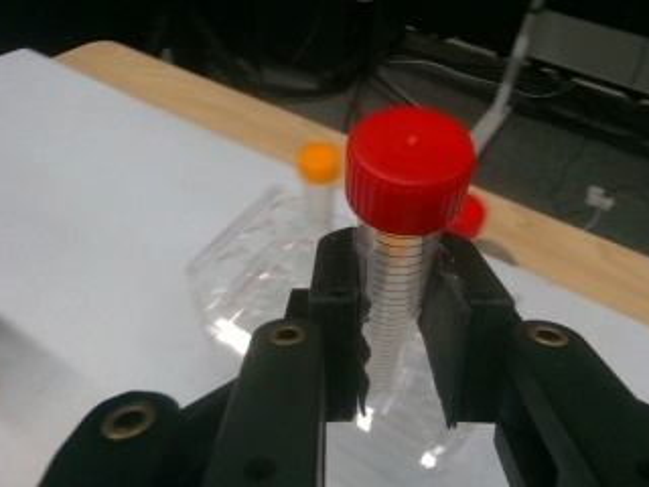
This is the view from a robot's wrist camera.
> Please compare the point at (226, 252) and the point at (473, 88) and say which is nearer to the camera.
The point at (226, 252)
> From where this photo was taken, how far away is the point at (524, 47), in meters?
1.401 metres
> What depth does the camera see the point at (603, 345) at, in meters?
0.287 metres
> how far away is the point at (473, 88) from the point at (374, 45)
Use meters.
0.489 metres
